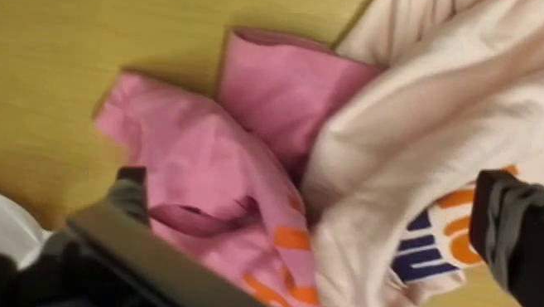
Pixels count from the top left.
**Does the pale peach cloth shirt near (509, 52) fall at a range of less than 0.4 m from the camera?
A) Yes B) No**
A

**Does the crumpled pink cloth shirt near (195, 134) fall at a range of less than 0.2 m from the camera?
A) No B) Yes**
A

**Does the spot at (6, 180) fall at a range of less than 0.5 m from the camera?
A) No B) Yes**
B

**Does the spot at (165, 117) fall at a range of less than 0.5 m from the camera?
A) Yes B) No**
A

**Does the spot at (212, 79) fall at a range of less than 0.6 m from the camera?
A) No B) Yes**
B

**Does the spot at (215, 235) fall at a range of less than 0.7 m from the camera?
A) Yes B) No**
A

